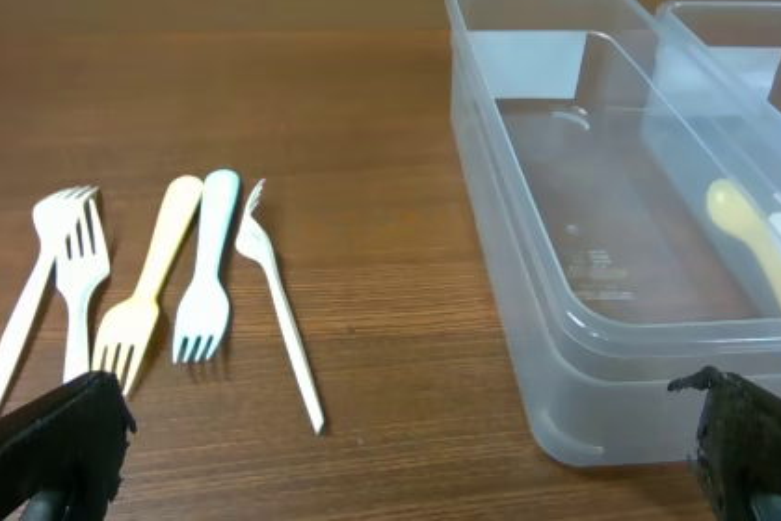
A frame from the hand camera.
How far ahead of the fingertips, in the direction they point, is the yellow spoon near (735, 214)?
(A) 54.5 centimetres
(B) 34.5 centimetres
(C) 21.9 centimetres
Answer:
C
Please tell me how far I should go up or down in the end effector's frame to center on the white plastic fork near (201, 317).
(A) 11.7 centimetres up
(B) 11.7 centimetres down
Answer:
B
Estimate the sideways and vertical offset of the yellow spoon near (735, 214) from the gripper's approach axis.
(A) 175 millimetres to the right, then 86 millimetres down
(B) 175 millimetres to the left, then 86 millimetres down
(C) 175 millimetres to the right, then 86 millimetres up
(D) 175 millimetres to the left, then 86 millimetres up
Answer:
A
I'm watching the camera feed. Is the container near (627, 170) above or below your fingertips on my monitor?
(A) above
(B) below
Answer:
A
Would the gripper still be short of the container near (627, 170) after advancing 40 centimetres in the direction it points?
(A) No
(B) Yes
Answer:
A
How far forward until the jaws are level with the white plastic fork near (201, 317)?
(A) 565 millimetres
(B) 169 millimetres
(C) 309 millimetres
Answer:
B
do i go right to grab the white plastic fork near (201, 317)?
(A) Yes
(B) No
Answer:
B
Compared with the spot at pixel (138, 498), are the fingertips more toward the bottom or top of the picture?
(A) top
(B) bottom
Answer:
A
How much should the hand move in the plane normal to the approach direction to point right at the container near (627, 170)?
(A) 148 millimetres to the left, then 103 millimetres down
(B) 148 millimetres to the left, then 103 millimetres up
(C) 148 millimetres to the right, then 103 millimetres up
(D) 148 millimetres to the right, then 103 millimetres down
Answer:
D
